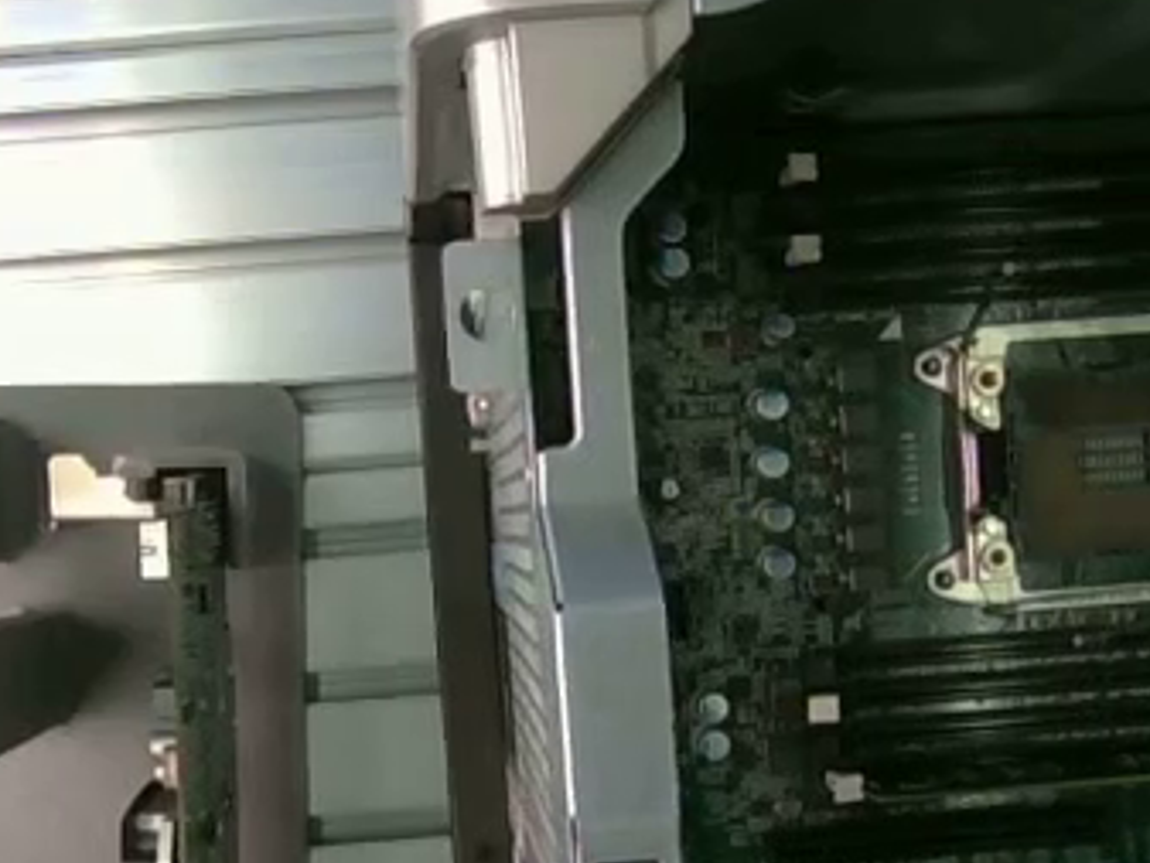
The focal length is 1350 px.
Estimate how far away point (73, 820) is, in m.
0.37
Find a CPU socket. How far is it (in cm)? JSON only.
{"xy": [1110, 438], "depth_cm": 35.1}
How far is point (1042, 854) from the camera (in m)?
0.36
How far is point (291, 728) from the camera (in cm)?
36.7
